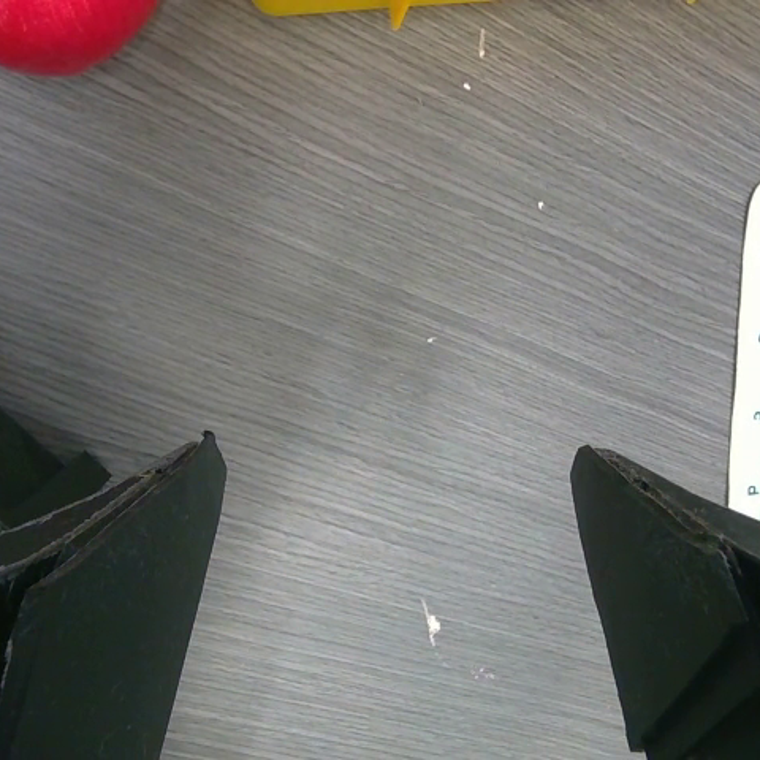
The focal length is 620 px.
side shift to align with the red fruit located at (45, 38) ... Left 9.9 centimeters
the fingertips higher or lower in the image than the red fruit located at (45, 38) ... Lower
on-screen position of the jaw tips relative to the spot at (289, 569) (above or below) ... Above
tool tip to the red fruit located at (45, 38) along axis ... 10.3 centimeters
